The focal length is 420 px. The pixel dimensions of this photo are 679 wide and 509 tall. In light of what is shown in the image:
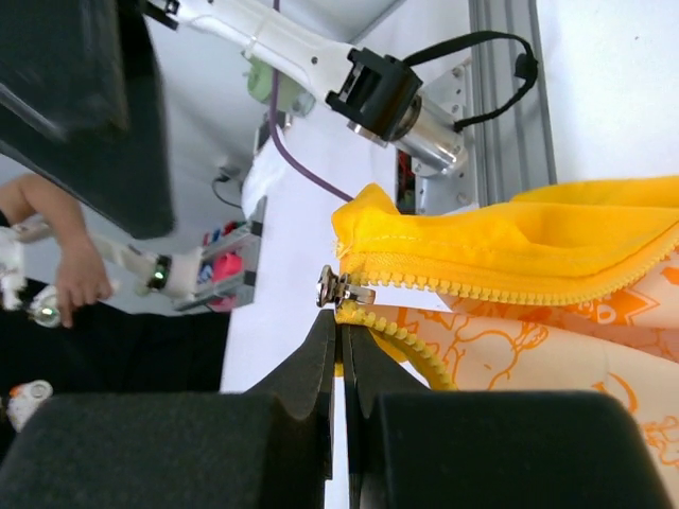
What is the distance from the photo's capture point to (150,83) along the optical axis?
0.144 meters

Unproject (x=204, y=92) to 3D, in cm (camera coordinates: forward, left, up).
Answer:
(100.8, 34.8, 40.6)

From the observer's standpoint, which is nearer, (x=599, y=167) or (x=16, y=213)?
(x=599, y=167)

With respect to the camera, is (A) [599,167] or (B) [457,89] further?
(B) [457,89]

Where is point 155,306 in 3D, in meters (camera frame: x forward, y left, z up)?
(1.086, 0.502, -0.124)

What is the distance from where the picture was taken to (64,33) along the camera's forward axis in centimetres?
7.8

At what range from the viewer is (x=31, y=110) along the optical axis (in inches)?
3.01

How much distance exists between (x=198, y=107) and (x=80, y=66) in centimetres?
109.7

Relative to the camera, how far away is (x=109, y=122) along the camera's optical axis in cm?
8.1

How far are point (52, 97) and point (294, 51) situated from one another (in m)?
0.381

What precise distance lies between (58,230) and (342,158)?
55.8 cm

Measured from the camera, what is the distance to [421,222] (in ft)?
0.427

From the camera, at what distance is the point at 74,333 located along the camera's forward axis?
2.556 feet

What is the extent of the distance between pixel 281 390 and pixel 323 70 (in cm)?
39.6

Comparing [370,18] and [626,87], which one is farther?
[370,18]

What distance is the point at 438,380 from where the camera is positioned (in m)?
0.129

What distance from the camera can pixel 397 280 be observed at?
0.121m
